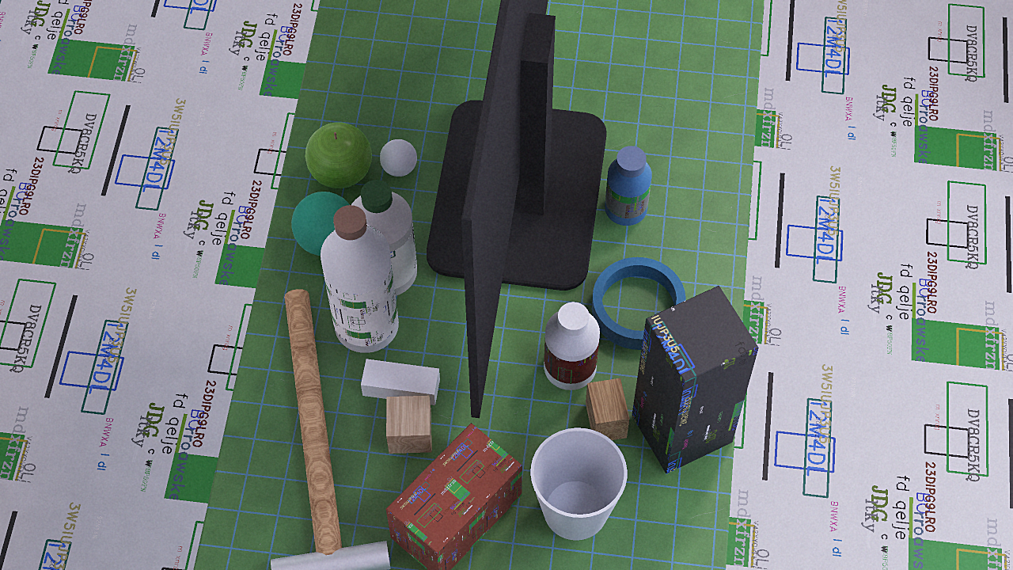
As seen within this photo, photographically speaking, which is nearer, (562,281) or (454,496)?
(454,496)

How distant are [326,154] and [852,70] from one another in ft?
4.708

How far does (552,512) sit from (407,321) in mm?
293

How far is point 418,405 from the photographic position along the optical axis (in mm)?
1681

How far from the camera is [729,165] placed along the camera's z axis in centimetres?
186.3

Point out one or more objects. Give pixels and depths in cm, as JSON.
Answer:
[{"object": "box", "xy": [692, 378], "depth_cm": 151.0}]

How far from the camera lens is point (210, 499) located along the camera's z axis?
1680mm

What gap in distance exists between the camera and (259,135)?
291.8 centimetres

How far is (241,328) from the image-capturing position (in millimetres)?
2741

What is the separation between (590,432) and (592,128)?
406 mm

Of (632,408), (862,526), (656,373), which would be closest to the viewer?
(656,373)

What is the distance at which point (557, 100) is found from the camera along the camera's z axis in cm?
190.5

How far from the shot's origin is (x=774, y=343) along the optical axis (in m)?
2.726

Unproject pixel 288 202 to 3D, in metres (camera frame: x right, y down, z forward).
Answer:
(-0.232, -0.088, 1.842)

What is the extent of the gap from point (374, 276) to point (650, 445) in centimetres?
32.1

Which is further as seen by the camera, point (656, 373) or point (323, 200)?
point (323, 200)

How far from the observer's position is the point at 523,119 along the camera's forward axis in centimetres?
167.0

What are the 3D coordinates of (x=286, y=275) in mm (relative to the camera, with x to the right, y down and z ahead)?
(-229, -9, 1799)
